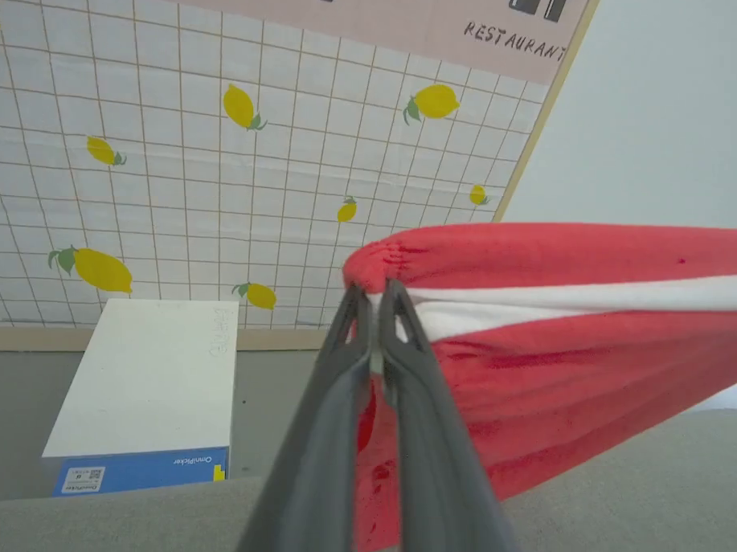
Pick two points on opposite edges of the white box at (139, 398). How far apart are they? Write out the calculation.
Real size ≈ 22.3 cm
Edge pixels: (66, 397), (232, 401)
Apparent size = √((232 − 66)² + (401 − 397)²) = 166 px
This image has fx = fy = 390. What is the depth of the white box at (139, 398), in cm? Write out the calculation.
Distance = focal length × real size / apparent size = 390 × 22.3 / 166 = 52.4 cm
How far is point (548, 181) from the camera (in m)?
0.757
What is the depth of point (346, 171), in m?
0.627
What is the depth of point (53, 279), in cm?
63.2
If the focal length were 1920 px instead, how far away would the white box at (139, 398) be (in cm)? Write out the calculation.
Distance = focal length × real size / apparent size = 1920 × 22.3 / 166 = 257.9 cm
